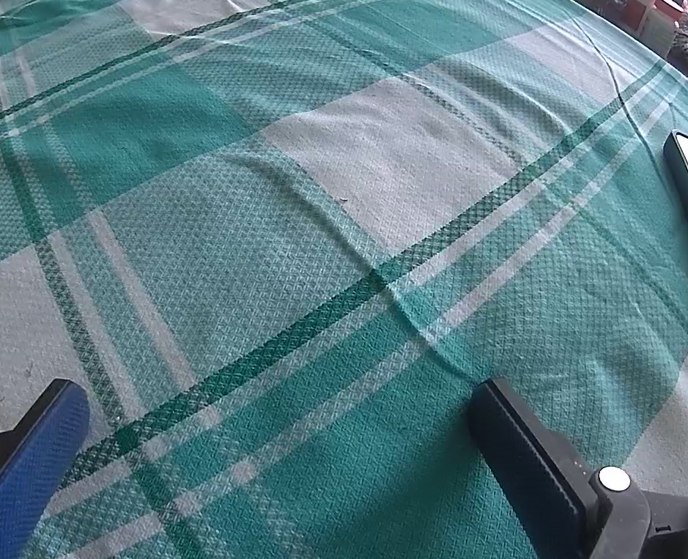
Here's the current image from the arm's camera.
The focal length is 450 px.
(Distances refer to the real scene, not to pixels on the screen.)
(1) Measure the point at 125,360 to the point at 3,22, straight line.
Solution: 30.4 centimetres
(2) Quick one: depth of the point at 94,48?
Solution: 19.5 centimetres
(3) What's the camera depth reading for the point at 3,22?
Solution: 22.1 centimetres
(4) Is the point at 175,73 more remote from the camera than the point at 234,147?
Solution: Yes
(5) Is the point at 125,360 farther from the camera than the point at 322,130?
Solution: No
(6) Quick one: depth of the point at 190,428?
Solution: 10.4 centimetres
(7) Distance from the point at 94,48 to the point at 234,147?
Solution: 12.5 centimetres
